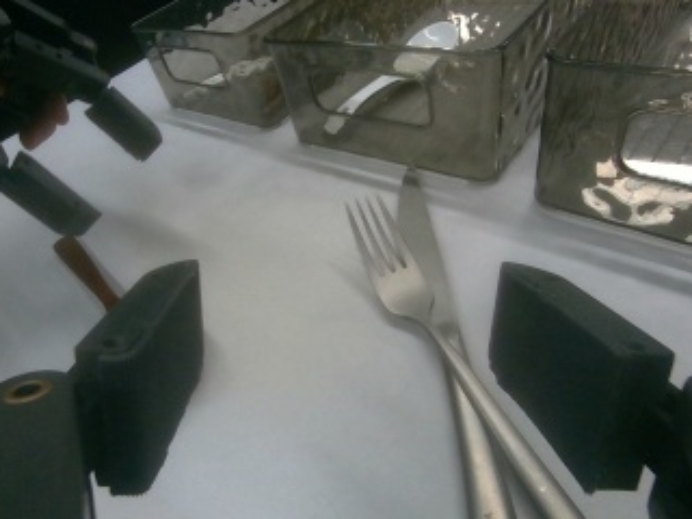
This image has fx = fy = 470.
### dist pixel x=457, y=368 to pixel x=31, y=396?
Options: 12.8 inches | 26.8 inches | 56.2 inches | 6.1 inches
6.1 inches

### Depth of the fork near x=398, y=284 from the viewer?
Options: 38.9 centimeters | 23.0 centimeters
23.0 centimeters

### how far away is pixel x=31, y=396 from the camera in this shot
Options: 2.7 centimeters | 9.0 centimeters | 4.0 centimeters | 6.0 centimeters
6.0 centimeters

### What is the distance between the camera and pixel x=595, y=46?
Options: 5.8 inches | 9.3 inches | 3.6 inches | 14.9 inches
9.3 inches

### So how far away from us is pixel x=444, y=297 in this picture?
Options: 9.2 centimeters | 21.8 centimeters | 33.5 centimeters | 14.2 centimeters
21.8 centimeters

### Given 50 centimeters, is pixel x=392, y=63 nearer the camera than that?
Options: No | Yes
Yes

